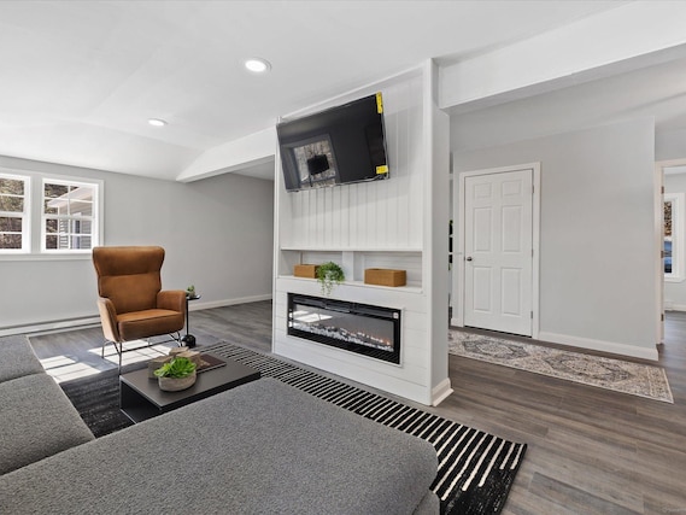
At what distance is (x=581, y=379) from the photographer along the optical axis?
288 centimetres

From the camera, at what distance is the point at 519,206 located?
13.9ft

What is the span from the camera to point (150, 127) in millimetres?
3851

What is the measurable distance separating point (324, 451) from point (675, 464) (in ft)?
6.39

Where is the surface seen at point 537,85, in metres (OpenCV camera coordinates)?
(1.22, -1.09, 2.18)

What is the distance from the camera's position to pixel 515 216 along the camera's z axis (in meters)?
4.26

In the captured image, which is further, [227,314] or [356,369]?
[227,314]

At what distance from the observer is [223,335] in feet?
13.9

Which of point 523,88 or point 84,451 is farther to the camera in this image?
point 523,88

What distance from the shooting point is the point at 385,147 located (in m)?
2.66

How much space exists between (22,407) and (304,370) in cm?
199

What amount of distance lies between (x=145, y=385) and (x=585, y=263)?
14.1 ft

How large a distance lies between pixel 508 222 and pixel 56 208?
19.6 ft

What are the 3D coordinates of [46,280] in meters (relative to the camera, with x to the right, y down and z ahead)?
(-3.90, 0.30, 4.48)

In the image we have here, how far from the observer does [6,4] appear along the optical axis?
183 cm

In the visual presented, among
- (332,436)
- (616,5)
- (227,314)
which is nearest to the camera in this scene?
(332,436)

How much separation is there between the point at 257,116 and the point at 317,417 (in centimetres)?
315

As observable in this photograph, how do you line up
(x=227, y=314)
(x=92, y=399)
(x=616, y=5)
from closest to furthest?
1. (x=616, y=5)
2. (x=92, y=399)
3. (x=227, y=314)

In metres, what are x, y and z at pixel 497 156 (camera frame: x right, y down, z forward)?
(1.97, -1.29, 4.40)

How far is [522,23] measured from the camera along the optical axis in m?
2.02

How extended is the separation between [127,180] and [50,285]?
177 cm

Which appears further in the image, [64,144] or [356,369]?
[64,144]

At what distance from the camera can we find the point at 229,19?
2004 mm
